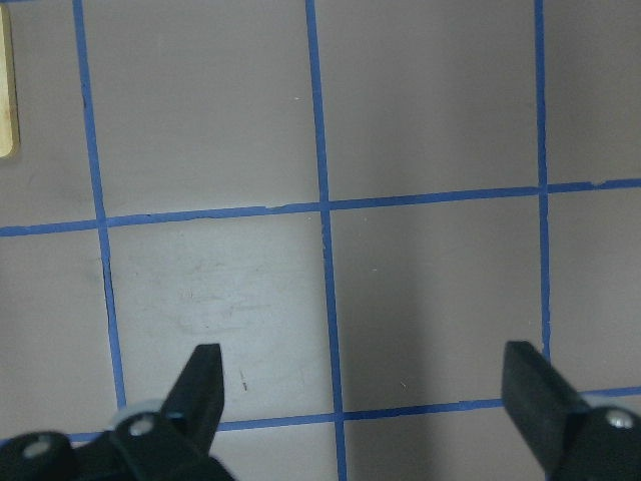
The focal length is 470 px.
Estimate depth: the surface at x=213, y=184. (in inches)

Close to 20 inches.

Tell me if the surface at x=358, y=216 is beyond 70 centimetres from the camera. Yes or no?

No.

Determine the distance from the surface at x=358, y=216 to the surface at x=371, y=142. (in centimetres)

Looks like 8 centimetres.

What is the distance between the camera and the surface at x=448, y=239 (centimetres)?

Roughly 51 centimetres from the viewpoint.

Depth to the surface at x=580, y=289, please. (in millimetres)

I'd say 523 millimetres.

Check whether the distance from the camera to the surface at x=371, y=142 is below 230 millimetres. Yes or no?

No.

